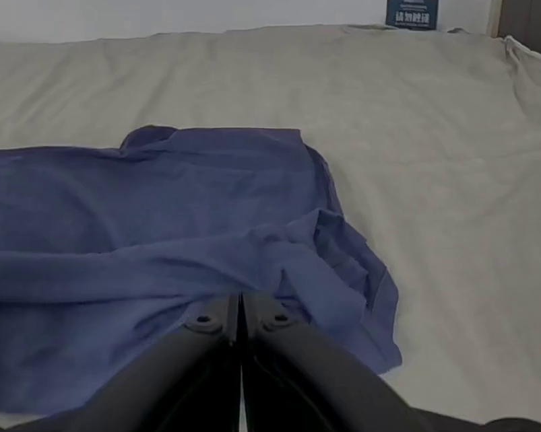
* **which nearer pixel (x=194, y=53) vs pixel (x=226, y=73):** pixel (x=226, y=73)
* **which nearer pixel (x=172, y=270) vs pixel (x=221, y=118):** pixel (x=172, y=270)
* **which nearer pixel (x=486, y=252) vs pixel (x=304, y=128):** pixel (x=486, y=252)
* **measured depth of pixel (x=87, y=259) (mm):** 276
